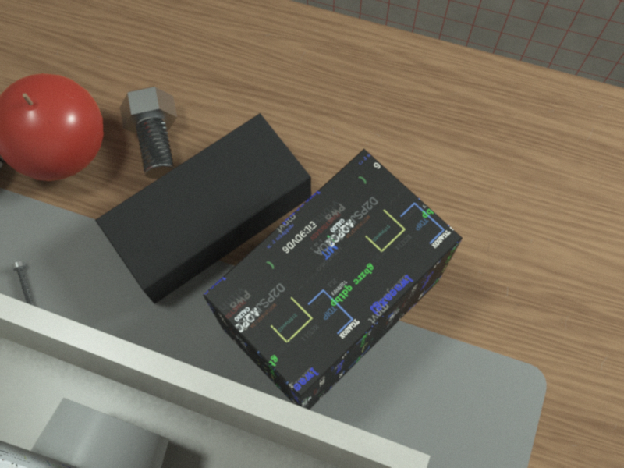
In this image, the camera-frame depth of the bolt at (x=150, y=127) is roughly 0.493m.
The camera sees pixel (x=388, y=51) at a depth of 0.536m.
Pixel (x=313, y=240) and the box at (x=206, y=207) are 0.092m apart.
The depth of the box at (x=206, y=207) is 0.460m.
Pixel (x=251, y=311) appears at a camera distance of 0.386m.
